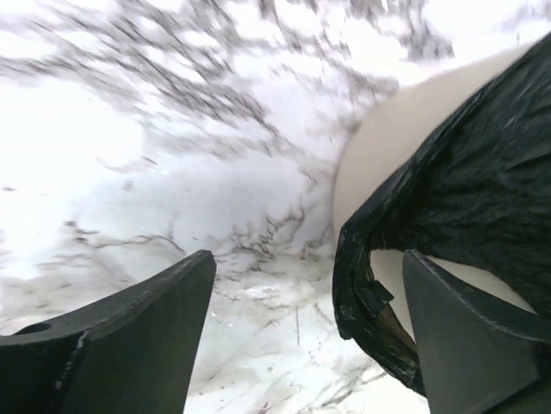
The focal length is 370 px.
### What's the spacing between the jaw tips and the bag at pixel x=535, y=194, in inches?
About 3.5 inches.

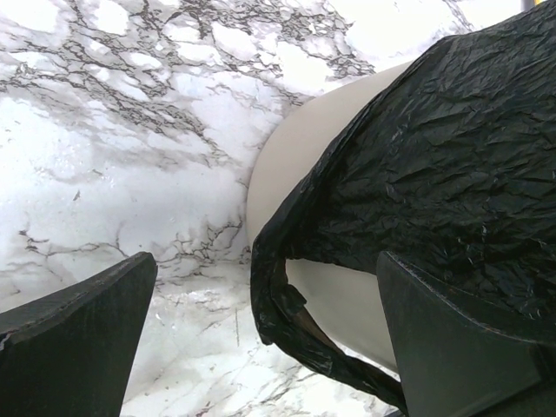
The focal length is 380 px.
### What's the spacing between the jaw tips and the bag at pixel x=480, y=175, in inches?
About 3.2 inches.

